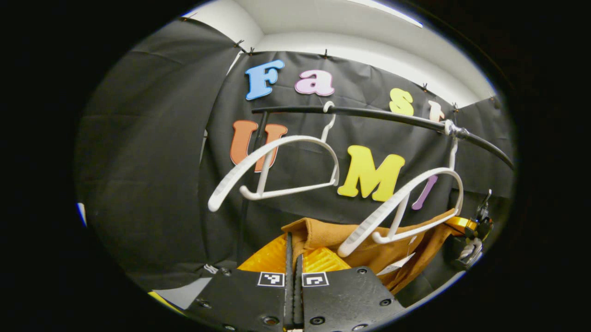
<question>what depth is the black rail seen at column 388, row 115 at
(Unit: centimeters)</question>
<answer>The depth at the black rail seen at column 388, row 115 is 18.3 cm.</answer>
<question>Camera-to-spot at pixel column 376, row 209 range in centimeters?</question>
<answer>The spot at pixel column 376, row 209 lies at roughly 66.3 cm from the camera.</answer>
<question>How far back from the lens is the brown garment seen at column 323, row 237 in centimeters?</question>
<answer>The depth of the brown garment seen at column 323, row 237 is 11.1 cm.</answer>
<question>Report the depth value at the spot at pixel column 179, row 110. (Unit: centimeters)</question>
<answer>The depth at the spot at pixel column 179, row 110 is 48.5 cm.</answer>
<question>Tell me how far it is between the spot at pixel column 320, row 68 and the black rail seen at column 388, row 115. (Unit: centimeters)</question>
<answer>A straight line from the spot at pixel column 320, row 68 to the black rail seen at column 388, row 115 would be 77.0 cm long.</answer>
